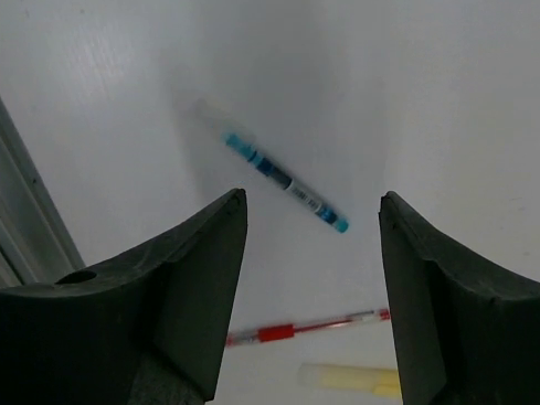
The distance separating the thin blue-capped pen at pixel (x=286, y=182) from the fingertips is 14.6 cm.
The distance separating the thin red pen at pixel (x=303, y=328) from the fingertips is 26.9 cm.
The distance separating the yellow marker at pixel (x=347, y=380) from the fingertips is 33.6 cm.
